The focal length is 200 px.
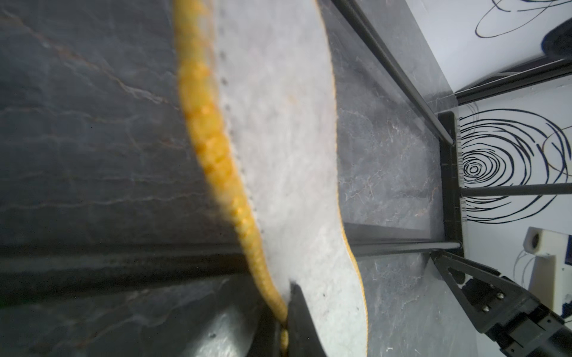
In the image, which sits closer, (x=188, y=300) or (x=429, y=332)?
(x=188, y=300)

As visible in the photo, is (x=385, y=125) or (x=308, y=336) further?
(x=385, y=125)

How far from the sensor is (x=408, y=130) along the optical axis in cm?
28.8

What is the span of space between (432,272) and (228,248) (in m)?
0.359

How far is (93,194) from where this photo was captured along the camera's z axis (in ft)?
0.221

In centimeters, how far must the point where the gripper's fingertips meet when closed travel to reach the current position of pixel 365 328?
9.1

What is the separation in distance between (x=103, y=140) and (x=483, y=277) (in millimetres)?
363

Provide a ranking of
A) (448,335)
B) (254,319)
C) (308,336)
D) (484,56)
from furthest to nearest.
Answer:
(484,56)
(448,335)
(254,319)
(308,336)

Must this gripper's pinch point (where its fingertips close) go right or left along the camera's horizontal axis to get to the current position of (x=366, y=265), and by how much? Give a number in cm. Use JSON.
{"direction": "right", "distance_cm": 7.5}

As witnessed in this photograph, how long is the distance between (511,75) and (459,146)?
373mm

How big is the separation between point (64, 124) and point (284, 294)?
97 mm

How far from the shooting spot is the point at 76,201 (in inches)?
2.54

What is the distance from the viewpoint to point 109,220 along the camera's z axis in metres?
0.070

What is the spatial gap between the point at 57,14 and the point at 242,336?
139 mm

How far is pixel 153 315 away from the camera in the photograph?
7.6 centimetres

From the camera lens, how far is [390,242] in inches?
8.72

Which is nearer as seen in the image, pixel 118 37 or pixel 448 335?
pixel 118 37

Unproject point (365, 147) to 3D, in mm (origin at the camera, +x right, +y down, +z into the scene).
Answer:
(82, -31, 199)

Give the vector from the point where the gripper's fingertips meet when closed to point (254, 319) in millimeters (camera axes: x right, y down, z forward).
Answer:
(-16, 18, 10)

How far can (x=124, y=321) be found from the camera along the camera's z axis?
7.1cm

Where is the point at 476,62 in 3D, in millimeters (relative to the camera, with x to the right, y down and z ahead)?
(518, -297, 535)

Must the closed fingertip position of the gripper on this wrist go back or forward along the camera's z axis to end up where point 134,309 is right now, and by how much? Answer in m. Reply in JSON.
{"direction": "back", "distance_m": 0.022}

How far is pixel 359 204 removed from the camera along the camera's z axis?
183 millimetres

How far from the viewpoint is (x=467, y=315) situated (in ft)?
0.784

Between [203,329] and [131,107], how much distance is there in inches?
3.60

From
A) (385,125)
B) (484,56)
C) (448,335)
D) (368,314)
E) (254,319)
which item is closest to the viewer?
(254,319)

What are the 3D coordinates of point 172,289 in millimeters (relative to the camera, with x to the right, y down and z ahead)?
(-45, 42, 81)
